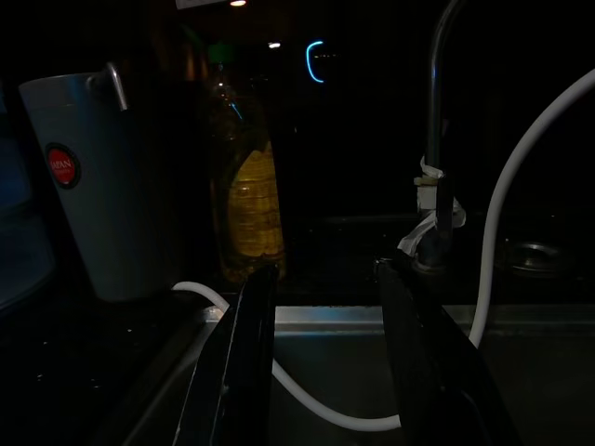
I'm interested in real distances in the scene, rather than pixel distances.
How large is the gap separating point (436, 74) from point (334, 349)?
29.5cm

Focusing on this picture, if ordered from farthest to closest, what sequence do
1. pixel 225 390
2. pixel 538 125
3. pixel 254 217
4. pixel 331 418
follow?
pixel 254 217
pixel 331 418
pixel 538 125
pixel 225 390

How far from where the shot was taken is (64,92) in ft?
1.184

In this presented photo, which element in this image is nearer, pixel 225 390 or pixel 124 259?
pixel 225 390

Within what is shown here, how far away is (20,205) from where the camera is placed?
458 mm

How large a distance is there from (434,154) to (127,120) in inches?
12.48

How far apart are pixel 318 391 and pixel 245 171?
25.1 centimetres

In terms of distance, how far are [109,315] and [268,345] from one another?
15.59 inches

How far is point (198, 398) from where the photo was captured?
63 mm

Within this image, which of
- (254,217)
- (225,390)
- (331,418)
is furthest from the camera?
(254,217)

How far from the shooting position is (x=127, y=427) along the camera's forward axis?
294mm

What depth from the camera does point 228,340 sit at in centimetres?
7.4

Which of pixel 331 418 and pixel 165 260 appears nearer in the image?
pixel 331 418

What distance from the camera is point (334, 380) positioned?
39.8cm

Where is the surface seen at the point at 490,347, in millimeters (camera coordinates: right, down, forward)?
(190, 134, 369)

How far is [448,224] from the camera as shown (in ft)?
1.173

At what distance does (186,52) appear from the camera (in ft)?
1.474

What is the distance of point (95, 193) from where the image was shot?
0.389 meters

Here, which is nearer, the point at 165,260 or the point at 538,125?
the point at 538,125

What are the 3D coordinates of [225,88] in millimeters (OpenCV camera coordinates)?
(-75, -129, 393)

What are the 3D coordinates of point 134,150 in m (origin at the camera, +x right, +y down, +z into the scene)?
(-0.172, -0.065, 0.395)

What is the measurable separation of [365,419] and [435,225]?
210 millimetres

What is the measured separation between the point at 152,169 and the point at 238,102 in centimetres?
12.0
